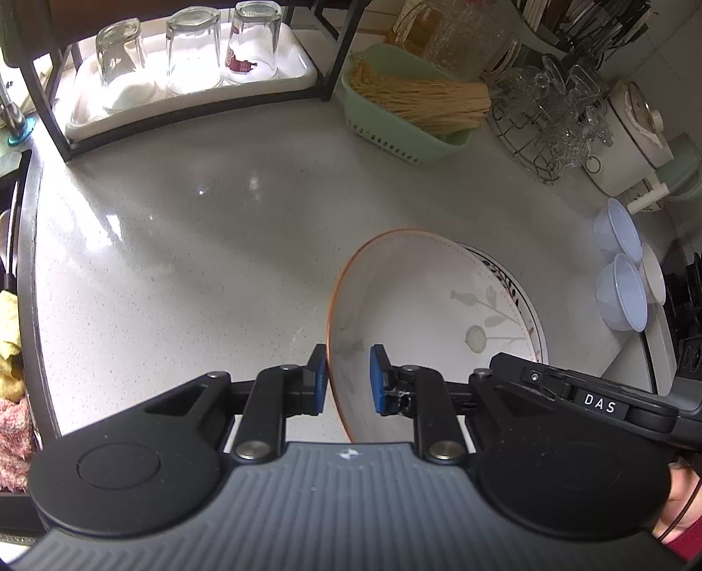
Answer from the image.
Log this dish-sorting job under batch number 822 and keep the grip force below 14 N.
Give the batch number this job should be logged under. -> The job should be logged under batch number 822.
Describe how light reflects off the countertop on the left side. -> Bright, glossy patches of reflected light show on the left side of the countertop.
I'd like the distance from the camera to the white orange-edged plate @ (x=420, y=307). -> In this image, the depth of the white orange-edged plate @ (x=420, y=307) is roughly 18.9 cm.
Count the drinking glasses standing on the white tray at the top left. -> There are three glasses on the tray.
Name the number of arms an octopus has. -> Eight arms
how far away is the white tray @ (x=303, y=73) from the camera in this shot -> The white tray @ (x=303, y=73) has a depth from the camera of 30.6 cm.
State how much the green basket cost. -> Can't tell from the photo.
